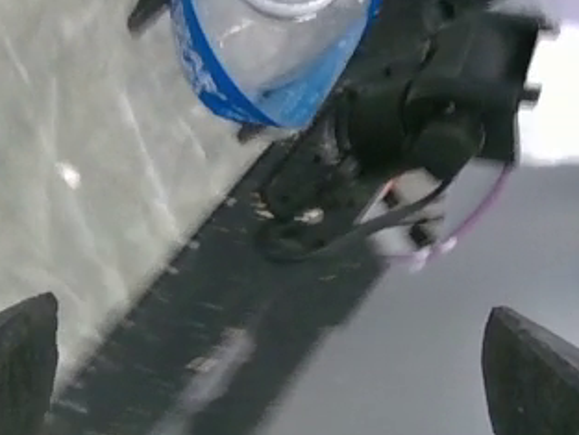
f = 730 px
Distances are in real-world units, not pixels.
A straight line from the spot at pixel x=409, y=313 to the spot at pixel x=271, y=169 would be 0.158m long.
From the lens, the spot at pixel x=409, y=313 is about 0.535m away.
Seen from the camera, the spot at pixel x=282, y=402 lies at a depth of 0.457m.
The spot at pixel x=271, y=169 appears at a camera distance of 0.468m.
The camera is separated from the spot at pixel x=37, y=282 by 0.375m.
